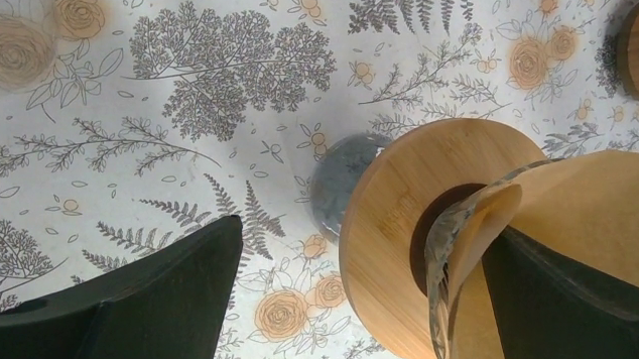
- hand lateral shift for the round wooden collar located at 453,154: right by 4 centimetres
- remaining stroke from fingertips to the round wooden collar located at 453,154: 5 centimetres
